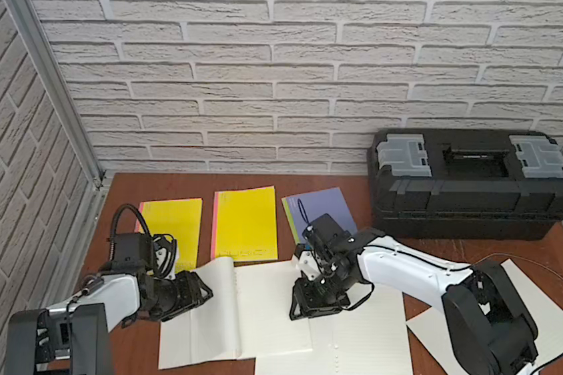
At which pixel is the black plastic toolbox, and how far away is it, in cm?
(425, 183), 98.7 cm
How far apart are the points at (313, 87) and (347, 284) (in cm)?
48.1
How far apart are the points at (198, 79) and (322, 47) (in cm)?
28.2
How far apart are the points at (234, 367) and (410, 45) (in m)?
0.738
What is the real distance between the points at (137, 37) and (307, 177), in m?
0.506
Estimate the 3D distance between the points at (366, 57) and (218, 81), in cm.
32.7
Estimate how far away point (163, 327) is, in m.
0.954
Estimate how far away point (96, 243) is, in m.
1.109
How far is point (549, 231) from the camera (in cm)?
109.0
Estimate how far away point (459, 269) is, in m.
0.624
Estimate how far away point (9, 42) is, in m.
0.911
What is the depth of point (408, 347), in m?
0.936
